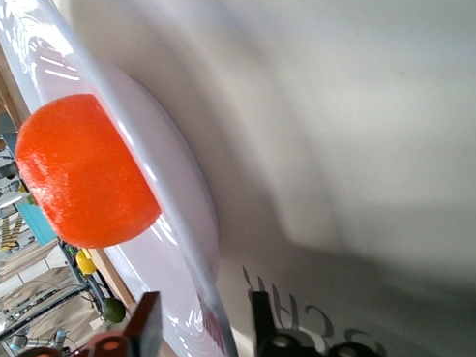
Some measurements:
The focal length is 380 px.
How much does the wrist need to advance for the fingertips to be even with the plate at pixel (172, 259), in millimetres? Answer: 71 millimetres.
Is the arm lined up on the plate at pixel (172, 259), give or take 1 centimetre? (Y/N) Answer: N.
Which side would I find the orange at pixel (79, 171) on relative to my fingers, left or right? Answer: Left.
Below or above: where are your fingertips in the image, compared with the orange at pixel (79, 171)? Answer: Below.
